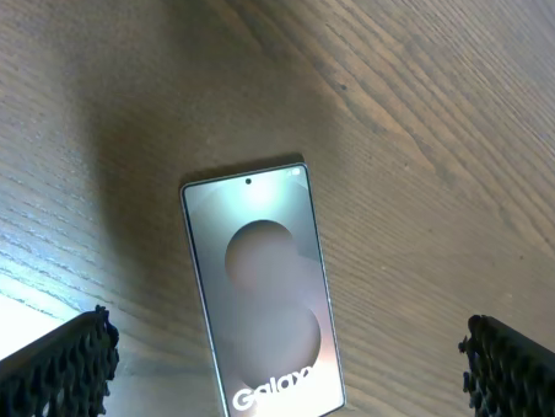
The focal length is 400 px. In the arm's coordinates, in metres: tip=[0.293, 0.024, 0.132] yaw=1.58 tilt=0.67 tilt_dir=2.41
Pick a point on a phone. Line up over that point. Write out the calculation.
Phone: at (248, 209)
Going straight down, the gripper lands at: (176, 259)
Offset right in the image ≈ 0.038 m
Offset up in the image ≈ 0.028 m
Image right, in the arm's axes = (cos(yaw), sin(yaw)) = (cos(1.58), sin(1.58)) = (-0.009, 1.000)
Image up, in the arm's axes = (-sin(yaw), cos(yaw)) = (-1.000, -0.009)
Move = offset right · image right + offset up · image up = 0.038 · (-0.009, 1.000) + 0.028 · (-1.000, -0.009) = (-0.028, 0.038) m
Target = tip + move = (0.293, 0.024) + (-0.028, 0.038) = (0.265, 0.062) m
Length of the move = √((-0.028)² + 0.038²) = 0.047 m
Lined up already (within 0.02 m)? 0.047 ≥ 0.02, so no
